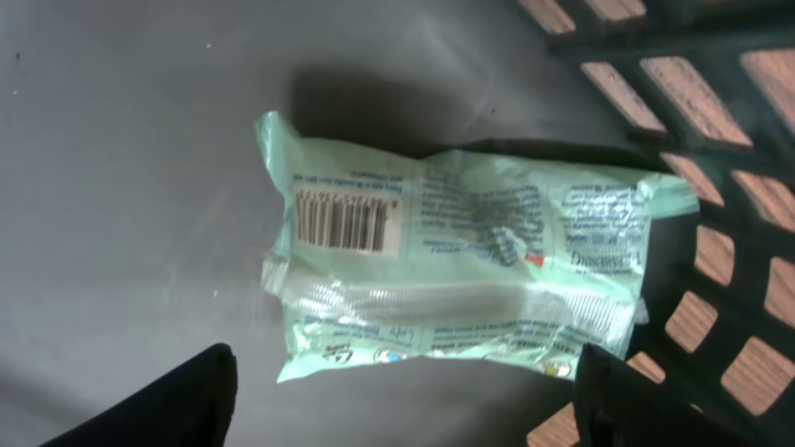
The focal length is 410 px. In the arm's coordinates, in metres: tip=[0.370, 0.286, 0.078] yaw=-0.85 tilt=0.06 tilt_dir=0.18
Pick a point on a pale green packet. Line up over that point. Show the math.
Pale green packet: pixel (456, 255)
Going straight down, the gripper lands at: (393, 323)
Gap right in the picture ≈ 0.016 m
Gap up in the picture ≈ 0.019 m
Picture right, in the arm's axes = (cos(yaw), sin(yaw)) = (cos(-0.85), sin(-0.85)) = (0.660, -0.751)
Picture up, in the arm's axes = (-sin(yaw), cos(yaw)) = (0.751, 0.660)
Move = gap right × picture right + gap up × picture up = 0.016 × (0.660, -0.751) + 0.019 × (0.751, 0.660) = (0.025, 0.001) m
Target = tip + move = (0.370, 0.286) + (0.025, 0.001) = (0.395, 0.287) m
Length of the move = √(0.025² + 0.001²) = 0.025 m
Already lined up (within 0.02 m)? 0.025 ≥ 0.02, so no
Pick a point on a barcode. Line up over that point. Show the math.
Barcode: pixel (340, 219)
Going straight down, the gripper lands at: (393, 323)
Gap right in the picture ≈ -0.013 m
Gap up in the picture ≈ 0.029 m
Picture right, in the arm's axes = (cos(yaw), sin(yaw)) = (cos(-0.85), sin(-0.85)) = (0.660, -0.751)
Picture up, in the arm's axes = (-sin(yaw), cos(yaw)) = (0.751, 0.660)
Move = gap right × picture right + gap up × picture up = -0.013 × (0.660, -0.751) + 0.029 × (0.751, 0.660) = (0.013, 0.029) m
Target = tip + move = (0.370, 0.286) + (0.013, 0.029) = (0.383, 0.315) m
Length of the move = √(0.013² + 0.029²) = 0.032 m
Already lined up (within 0.02 m)? 0.032 ≥ 0.02, so no
